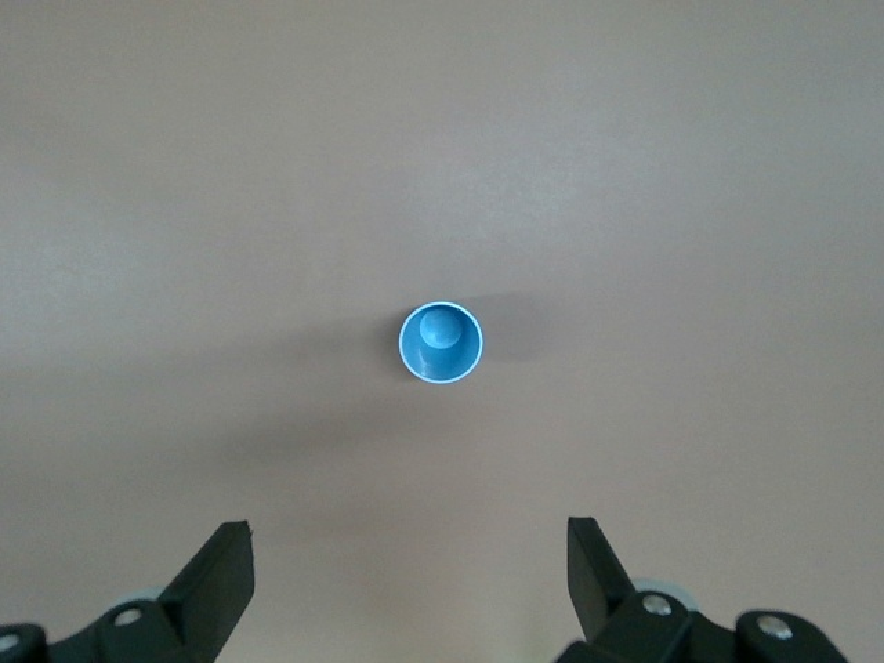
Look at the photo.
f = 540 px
Input: How should the TCP move, along its own three axes, to reach the light blue cup? Tell me briefly.
Output: The light blue cup is 0.3 in right, 0.2 in up and 17.4 in forward.
